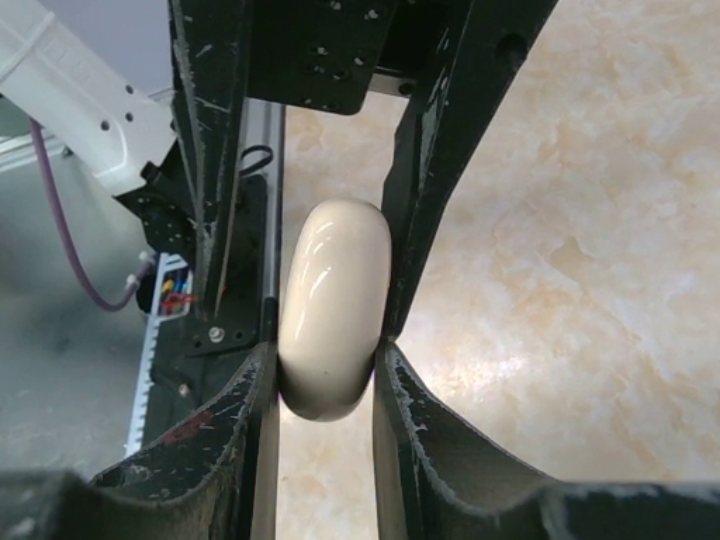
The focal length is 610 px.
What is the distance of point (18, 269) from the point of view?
0.686m

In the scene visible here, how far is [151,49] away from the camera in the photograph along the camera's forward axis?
0.745 metres

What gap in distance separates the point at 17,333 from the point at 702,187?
652mm

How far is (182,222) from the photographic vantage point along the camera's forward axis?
18.25 inches

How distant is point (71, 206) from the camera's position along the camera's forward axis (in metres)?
0.719

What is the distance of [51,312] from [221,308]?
0.715ft

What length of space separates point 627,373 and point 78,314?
509 millimetres

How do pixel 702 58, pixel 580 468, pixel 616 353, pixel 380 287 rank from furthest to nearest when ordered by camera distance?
pixel 702 58 > pixel 616 353 > pixel 580 468 > pixel 380 287

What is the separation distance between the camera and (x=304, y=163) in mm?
626

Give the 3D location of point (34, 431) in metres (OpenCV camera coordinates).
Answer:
(-0.298, 0.147, 0.546)

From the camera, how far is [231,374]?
0.504 metres

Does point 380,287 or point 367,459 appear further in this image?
point 367,459

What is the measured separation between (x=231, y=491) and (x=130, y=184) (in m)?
0.415

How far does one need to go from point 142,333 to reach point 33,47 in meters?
0.275

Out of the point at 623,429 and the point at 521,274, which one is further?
the point at 521,274

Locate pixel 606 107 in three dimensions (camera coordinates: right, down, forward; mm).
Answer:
(216, -142, 535)

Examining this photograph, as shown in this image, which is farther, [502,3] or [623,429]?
[623,429]

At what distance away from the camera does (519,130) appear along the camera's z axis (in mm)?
554

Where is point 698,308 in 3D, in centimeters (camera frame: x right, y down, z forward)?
(22.8, 2.6, 41.3)

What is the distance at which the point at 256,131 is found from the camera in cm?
67.6

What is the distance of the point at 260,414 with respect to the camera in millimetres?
100

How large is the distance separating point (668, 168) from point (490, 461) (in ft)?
1.547

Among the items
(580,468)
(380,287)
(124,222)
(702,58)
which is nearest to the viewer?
(380,287)
